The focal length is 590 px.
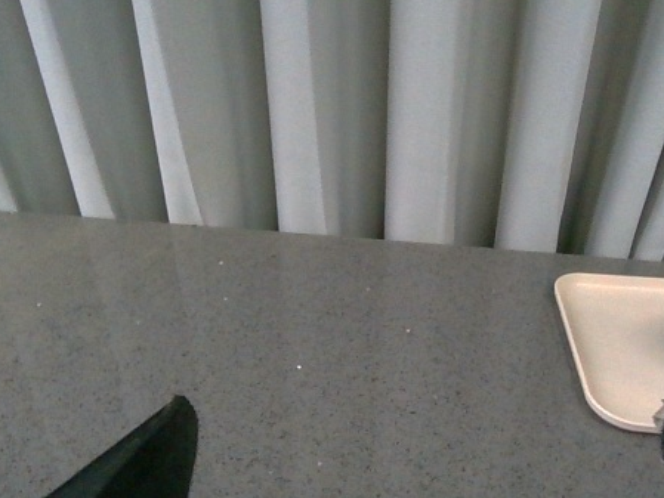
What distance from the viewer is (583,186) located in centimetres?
66.1

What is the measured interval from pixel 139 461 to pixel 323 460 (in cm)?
33.7

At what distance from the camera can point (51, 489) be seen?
0.381 m

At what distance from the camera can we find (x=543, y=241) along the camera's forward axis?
0.669 meters

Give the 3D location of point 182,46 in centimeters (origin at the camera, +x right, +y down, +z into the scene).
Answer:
(-14.9, -20.2, 61.9)

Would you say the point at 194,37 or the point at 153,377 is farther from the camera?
the point at 194,37

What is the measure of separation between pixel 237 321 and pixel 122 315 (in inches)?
4.35

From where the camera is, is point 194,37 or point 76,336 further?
point 194,37

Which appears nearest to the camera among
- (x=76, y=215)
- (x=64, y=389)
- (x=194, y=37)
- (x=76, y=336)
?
(x=64, y=389)

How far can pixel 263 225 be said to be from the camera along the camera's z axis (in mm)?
760

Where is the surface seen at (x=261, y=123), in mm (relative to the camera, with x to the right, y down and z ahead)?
(-79, -141, 687)

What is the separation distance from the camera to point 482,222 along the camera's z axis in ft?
2.305

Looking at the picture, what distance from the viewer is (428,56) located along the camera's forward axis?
0.587 meters

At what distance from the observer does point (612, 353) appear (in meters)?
0.493

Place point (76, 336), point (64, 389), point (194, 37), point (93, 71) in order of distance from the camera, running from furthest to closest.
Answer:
point (93, 71) > point (194, 37) > point (76, 336) > point (64, 389)

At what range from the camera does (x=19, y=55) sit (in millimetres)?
697

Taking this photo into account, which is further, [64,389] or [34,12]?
[34,12]

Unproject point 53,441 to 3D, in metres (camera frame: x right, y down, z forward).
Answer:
(-0.197, 0.137, 0.420)

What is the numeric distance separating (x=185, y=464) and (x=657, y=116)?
60.8 centimetres

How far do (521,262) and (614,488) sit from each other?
0.317m

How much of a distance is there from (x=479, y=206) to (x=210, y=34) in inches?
13.69

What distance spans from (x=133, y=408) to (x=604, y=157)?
0.530 metres

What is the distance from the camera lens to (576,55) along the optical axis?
0.555 metres
